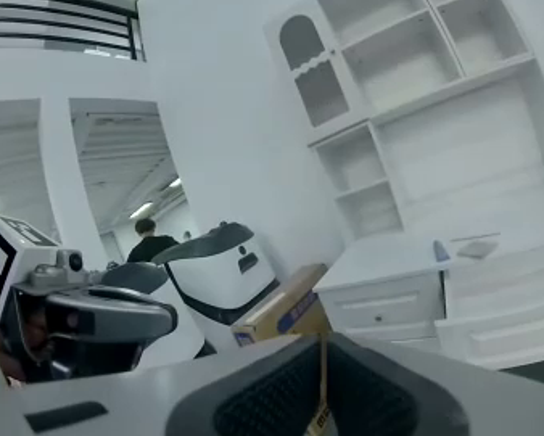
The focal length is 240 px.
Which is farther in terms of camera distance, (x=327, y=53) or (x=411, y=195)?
(x=411, y=195)

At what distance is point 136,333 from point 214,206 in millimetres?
1793

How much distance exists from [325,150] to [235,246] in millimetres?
695

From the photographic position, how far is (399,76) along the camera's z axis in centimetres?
95.1

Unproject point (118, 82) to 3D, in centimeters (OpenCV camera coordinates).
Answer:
(-137.5, -113.9, 184.4)

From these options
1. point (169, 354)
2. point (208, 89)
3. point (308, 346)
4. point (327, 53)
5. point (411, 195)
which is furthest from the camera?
point (208, 89)

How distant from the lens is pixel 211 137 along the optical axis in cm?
177.4

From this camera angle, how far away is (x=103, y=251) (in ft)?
4.912

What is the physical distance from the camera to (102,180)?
3804 mm

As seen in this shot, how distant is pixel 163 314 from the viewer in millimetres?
189

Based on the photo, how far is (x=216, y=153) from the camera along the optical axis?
177.9cm

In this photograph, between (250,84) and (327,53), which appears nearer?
(327,53)

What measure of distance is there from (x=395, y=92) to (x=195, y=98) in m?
1.471

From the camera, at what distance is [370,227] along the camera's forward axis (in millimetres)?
1205

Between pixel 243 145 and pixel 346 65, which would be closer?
pixel 346 65

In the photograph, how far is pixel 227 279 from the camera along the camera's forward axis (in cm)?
122.3

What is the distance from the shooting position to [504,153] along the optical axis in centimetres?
75.0

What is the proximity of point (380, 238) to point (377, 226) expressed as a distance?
20.4 cm

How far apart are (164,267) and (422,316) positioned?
1.209m

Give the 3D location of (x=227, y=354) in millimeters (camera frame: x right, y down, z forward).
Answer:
(-19, 54, 90)

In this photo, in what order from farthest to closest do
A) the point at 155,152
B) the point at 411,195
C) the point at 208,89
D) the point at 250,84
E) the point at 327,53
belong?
1. the point at 155,152
2. the point at 208,89
3. the point at 250,84
4. the point at 411,195
5. the point at 327,53

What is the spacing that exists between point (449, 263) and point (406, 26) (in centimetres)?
94.8

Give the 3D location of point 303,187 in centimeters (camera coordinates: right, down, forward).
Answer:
(18.2, -18.1, 141.6)
